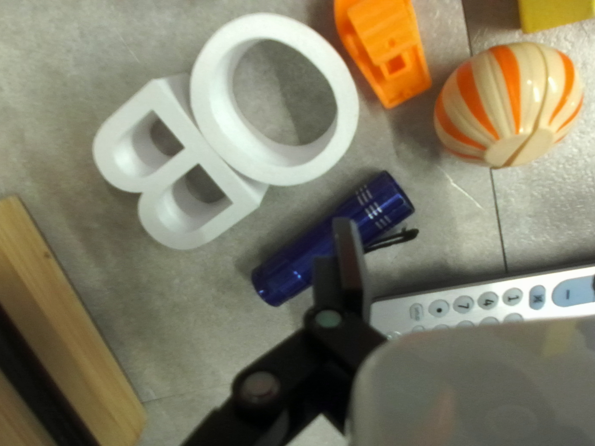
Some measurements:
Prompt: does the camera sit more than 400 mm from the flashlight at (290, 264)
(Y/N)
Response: N

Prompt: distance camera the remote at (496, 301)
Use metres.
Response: 0.210

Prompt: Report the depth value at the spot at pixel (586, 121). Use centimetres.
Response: 19.8

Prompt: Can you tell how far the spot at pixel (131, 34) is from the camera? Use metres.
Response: 0.205

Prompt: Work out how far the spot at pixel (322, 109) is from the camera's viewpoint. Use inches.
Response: 8.2

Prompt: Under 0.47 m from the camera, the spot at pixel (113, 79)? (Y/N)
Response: Y

